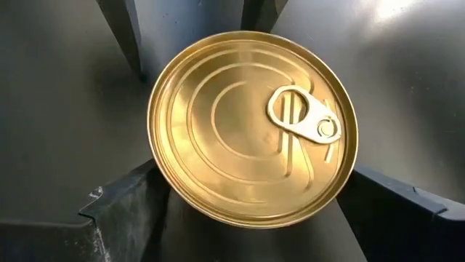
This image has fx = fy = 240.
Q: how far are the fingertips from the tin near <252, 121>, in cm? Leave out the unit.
3.0
